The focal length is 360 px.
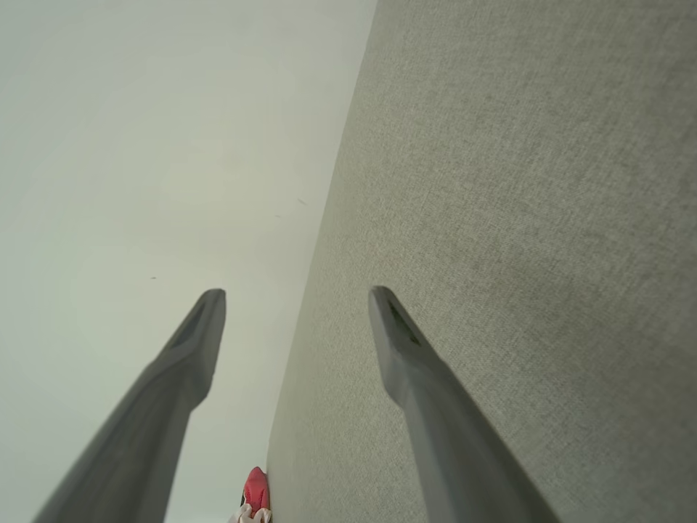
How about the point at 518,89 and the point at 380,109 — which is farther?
the point at 380,109

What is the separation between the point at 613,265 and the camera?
124 millimetres

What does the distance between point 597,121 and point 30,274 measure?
0.793 m

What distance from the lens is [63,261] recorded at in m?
0.574

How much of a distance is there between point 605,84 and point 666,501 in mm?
135

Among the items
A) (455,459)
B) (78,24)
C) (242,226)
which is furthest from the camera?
(242,226)

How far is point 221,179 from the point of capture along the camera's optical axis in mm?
572

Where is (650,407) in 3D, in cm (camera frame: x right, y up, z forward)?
(9.3, -4.5, 11.2)

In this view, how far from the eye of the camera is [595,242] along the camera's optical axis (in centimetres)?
13.0

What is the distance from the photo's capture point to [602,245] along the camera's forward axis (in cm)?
12.8

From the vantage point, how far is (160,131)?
0.519m

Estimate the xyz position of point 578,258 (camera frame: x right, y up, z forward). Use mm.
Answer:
(82, 1, 134)

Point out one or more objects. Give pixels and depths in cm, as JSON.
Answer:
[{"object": "garment", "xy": [257, 495], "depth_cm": 56.9}]

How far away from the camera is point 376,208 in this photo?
0.275 meters

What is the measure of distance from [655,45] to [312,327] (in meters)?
0.341

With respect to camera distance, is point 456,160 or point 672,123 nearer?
point 672,123

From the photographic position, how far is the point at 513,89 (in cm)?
16.6

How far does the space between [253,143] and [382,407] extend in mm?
463
